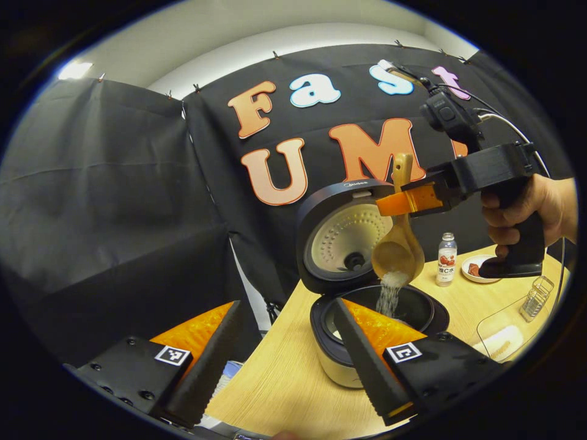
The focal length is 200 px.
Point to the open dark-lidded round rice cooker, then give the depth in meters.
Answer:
[413, 307], 0.280 meters

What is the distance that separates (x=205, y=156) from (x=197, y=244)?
0.54 m

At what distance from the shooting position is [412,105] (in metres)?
0.57

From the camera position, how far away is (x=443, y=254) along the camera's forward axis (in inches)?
18.32

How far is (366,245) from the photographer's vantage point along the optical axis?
0.36 m

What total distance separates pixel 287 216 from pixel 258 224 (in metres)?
0.21

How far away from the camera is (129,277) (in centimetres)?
46.0

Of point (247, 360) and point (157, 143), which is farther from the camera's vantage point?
point (157, 143)

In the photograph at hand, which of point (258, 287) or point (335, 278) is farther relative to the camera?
point (258, 287)

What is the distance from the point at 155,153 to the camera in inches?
27.02

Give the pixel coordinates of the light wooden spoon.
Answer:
(398, 256)

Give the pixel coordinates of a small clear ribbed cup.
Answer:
[534, 297]

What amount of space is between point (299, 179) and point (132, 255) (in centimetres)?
74.2

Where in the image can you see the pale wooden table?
(282, 385)

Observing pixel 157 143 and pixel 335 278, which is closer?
pixel 335 278

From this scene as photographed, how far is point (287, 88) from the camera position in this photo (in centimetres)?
73.2

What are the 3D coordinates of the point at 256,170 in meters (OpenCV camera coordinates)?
(-0.172, -0.264, 0.882)

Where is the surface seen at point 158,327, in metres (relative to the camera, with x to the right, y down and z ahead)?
(-0.499, 0.460, 0.497)

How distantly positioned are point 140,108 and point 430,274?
5.108 feet

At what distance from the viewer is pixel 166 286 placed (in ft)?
1.94

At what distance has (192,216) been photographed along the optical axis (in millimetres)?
835
